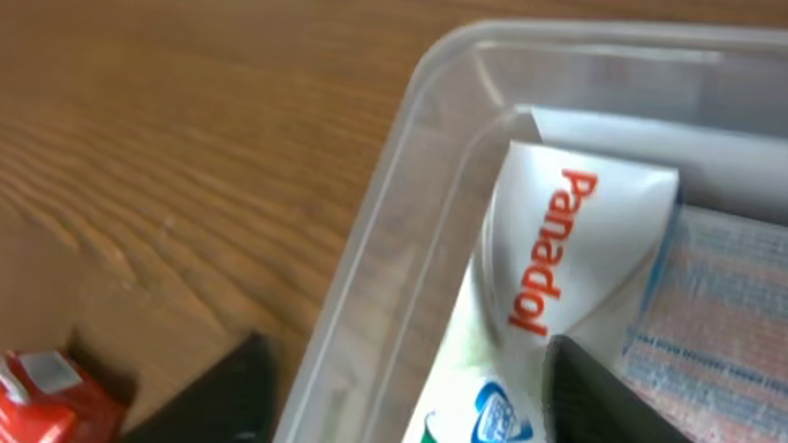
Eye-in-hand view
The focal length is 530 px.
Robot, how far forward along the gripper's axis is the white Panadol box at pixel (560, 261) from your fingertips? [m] About 0.048 m along the axis.
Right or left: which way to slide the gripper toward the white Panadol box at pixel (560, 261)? Going by the photo, right.
